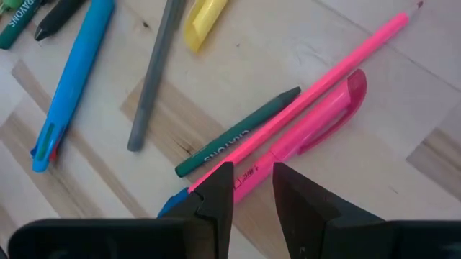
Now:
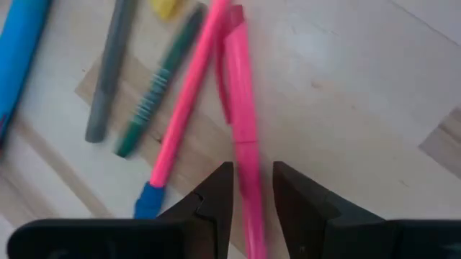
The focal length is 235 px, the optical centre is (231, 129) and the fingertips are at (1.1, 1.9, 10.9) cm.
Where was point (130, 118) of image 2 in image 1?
[165, 133]
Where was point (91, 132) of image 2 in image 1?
[132, 143]
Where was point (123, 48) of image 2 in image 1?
[160, 75]
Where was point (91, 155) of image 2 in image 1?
[131, 162]
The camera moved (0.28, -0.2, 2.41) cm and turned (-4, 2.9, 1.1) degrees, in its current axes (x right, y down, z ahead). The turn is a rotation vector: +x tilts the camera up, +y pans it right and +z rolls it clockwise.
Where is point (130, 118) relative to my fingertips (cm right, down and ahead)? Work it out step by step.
In image 1: (165, 133)
Lens distortion: small
Without the rotation = (165, 133) rotated by (4, -2.9, -1.1) degrees = (152, 118)
Disparity in x = 152 − 130 = 22 px
Pixels from centre = 152 − 231 = -79 px
Depth = (focal length × move right − pixels from centre × move ahead) ÷ disparity = (235 × 0.28 − (-79) × 2.41) ÷ 22 = (65.8 − (-190.39)) ÷ 22 = 256.19 ÷ 22 = 11.6 cm
Right of the camera = (x − centre x) × depth ÷ focal length = (130 − 231) × 11.6 ÷ 235 = -5.0 cm
Down from the camera = (y − centre y) × depth ÷ focal length = (118 − 129) × 11.6 ÷ 235 = -0.5 cm
From the fingertips = (right, down, depth) − fingertips = (-5.0, -0.5, 11.6) − (1.1, 1.9, 10.9) = (-6.1, -2.4, 0.7) cm
Would closing now pinch that exact spot? no
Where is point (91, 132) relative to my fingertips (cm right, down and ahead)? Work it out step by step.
In image 1: (132, 143)
Lens distortion: small
Without the rotation = (132, 143) rotated by (4, -2.9, -1.1) degrees = (118, 129)
Disparity in x = 118 − 91 = 27 px
Pixels from centre = 118 − 231 = -113 px
Depth = (focal length × move right − pixels from centre × move ahead) ÷ disparity = (235 × 0.28 − (-113) × 2.41) ÷ 27 = (65.8 − (-272.33)) ÷ 27 = 338.13 ÷ 27 = 12.5 cm
Right of the camera ≈ -7.6 cm
Down from the camera ≈ 0.2 cm
From the fingertips = (right, down, depth) − fingertips = (-7.6, 0.2, 12.5) − (1.1, 1.9, 10.9) = (-8.7, -1.7, 1.6) cm
Would closing now pinch that exact spot? no
